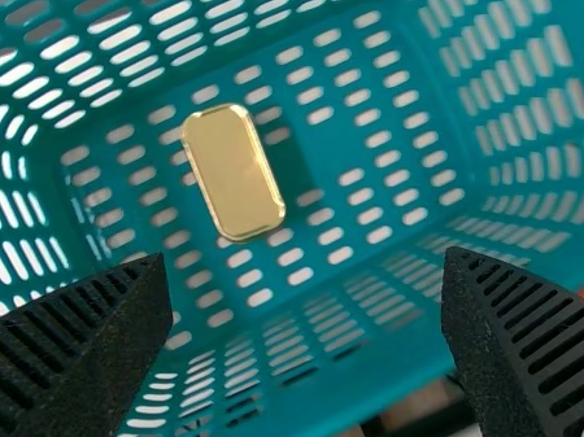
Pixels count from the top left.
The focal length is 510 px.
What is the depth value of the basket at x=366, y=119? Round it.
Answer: approx. 42 cm
